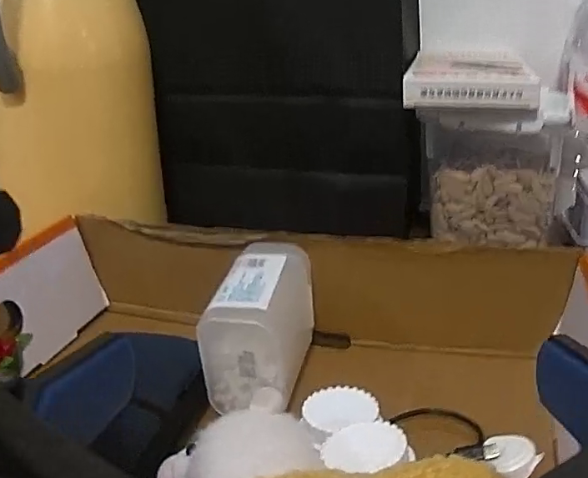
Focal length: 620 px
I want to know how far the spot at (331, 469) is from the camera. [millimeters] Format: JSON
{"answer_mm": 201}
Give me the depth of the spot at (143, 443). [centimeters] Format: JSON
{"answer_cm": 25.5}
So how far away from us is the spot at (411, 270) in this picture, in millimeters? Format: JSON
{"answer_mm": 341}
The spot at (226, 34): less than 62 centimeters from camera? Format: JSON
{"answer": true}
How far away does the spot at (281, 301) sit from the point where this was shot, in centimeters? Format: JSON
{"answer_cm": 30.9}
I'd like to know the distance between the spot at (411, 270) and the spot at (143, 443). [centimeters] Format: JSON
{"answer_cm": 17.2}
